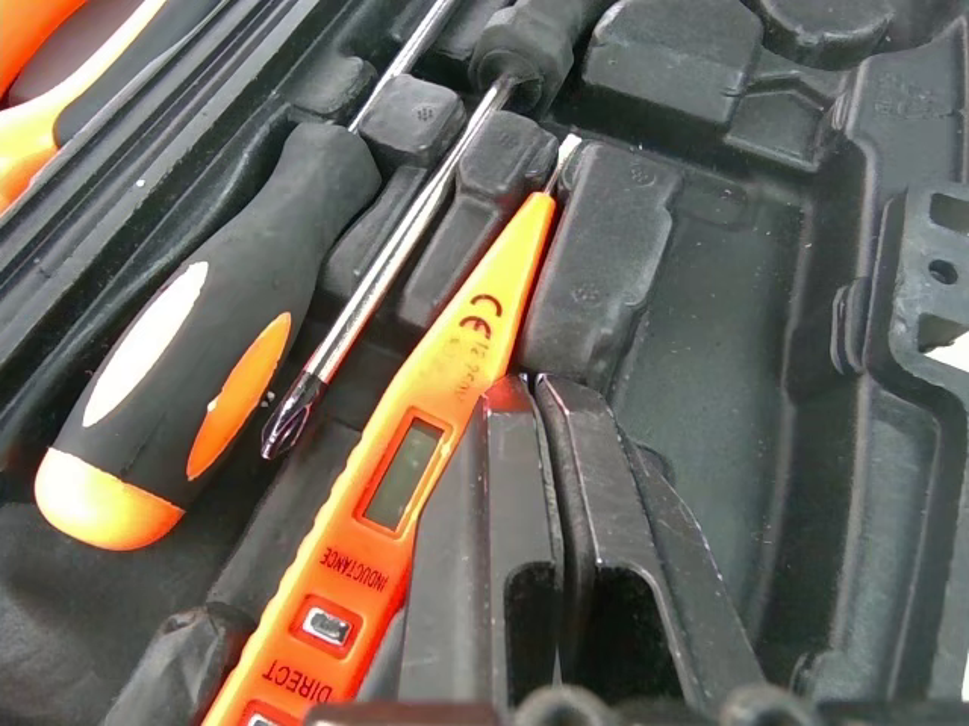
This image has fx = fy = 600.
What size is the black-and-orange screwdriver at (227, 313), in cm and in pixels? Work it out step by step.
Real span ≈ 9.2 cm
Endpoints: (76, 537), (369, 104)
Apparent span = √((369 - 76)² + (537 - 104)²) = 523 px
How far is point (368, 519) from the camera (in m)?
0.083
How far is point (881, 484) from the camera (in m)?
0.087
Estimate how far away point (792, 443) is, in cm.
10.7
